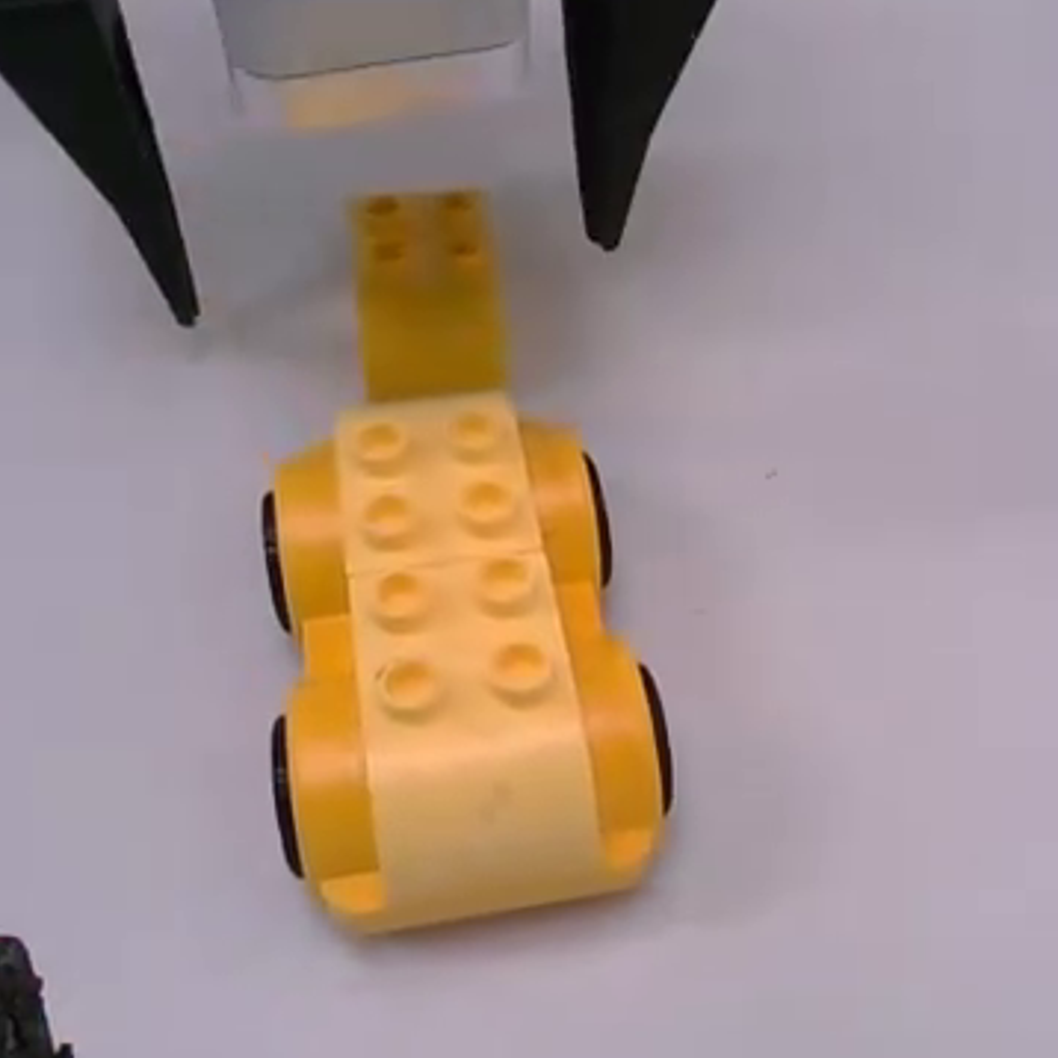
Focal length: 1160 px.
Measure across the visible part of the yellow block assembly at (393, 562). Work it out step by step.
Actual span ≈ 5.9 cm
Endpoints: (272, 583), (604, 527)
Span in pixels = √((604 − 272)² + (583 − 527)²) = 337 px
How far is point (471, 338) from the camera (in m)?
0.253
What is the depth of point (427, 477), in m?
0.194
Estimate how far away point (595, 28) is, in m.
0.233
